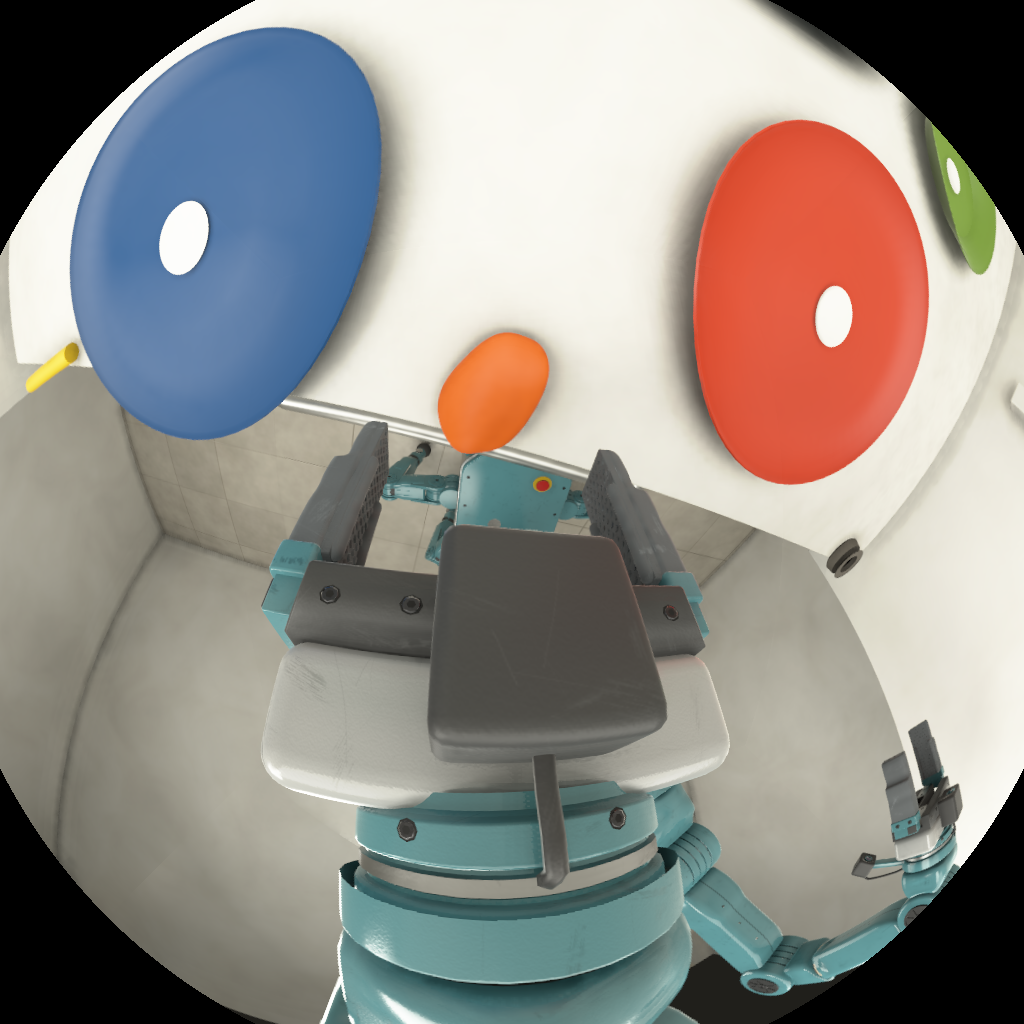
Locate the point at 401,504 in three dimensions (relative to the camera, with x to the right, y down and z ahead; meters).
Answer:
(-0.402, -0.027, 1.213)

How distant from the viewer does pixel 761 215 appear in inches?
4.80

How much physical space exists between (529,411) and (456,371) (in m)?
0.052

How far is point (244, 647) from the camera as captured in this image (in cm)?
111.0

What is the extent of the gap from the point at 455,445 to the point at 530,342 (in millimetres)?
82

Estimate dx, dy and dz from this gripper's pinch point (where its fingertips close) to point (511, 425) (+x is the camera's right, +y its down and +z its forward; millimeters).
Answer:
(9, -30, 55)

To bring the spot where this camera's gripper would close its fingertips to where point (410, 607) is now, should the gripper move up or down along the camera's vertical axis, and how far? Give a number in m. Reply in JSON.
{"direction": "down", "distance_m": 0.043}

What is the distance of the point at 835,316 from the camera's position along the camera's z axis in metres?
0.162

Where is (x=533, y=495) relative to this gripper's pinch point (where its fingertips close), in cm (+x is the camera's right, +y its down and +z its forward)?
(6.4, -1.8, 71.9)

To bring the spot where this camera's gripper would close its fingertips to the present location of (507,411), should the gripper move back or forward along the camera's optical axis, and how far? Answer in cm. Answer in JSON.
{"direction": "forward", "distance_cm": 4.6}

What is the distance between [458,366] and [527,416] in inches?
2.11

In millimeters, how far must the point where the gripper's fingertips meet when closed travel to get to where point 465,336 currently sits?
96

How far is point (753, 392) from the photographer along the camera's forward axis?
215 mm

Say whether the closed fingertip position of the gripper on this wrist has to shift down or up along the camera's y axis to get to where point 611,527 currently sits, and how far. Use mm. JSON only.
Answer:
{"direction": "down", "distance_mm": 30}

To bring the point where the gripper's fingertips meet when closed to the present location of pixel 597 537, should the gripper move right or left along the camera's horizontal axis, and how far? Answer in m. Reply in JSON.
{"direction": "right", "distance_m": 0.024}

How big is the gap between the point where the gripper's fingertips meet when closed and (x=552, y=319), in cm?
10.7

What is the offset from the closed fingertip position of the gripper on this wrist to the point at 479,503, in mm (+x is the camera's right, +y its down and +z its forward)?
(-74, 2, 727)

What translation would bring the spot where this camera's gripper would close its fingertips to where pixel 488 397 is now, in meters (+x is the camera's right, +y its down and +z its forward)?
(-0.005, -0.043, 0.038)

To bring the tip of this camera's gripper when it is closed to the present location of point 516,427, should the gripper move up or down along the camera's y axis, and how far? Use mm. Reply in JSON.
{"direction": "up", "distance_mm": 29}

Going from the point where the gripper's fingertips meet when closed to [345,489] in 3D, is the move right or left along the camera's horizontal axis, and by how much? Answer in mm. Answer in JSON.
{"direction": "left", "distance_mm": 45}
